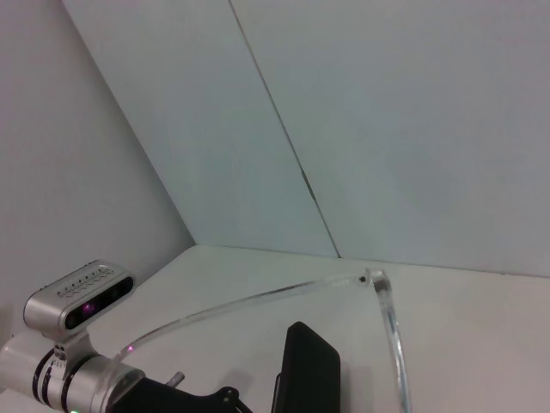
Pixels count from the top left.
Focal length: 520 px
The estimated depth of the surface at (457, 225) from the camera is 62.2 centimeters.
From the viewpoint of this photo, the surface at (179, 197) is 103.8 centimeters away.
Measured point to point, the surface at (123, 203) and the surface at (457, 225) are 64.4 centimeters apart.
The surface at (52, 119) has a depth from the camera of 91.6 centimeters.
When the surface at (153, 38) and the surface at (123, 203) are compared by distance to the camera, the closer is the surface at (153, 38).
The depth of the surface at (412, 280) is 67.8 centimeters.
In this image, the depth of the surface at (332, 267) is roughly 78.5 centimeters.
